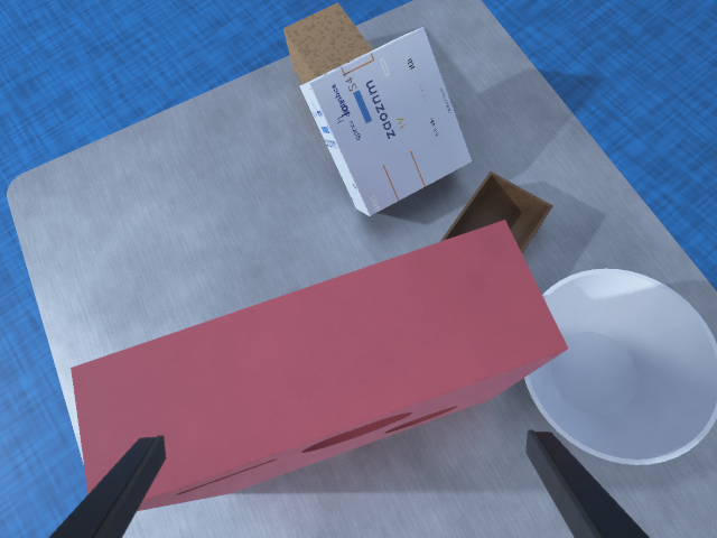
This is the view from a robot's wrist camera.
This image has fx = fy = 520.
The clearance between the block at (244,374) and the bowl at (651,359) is 13 millimetres.
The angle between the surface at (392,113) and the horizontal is 41°.
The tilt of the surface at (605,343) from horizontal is 0°.
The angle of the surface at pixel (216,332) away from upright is 90°.
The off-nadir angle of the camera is 21°.
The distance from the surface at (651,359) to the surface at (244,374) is 270 millimetres.
